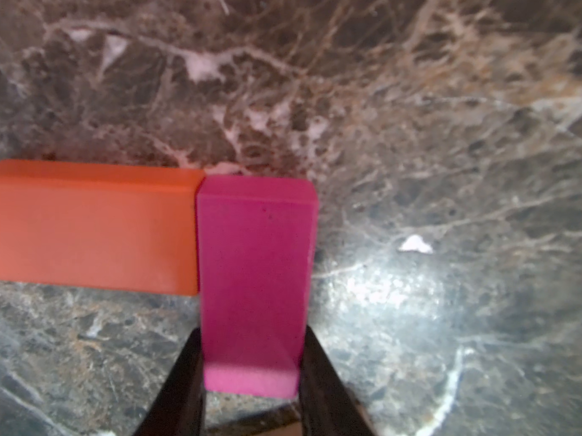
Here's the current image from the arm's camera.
Q1. Tell me the end-effector-frame translation to the held magenta block located at [256, 268]. Use centimetres.
A1. 0.1 cm to the right, 3.8 cm up, 0.9 cm back

Q2. Tell me the end-effector-frame translation to the orange-red block located at [79, 226]. Use centimetres.
A2. 4.3 cm to the left, 4.6 cm up, 0.3 cm back

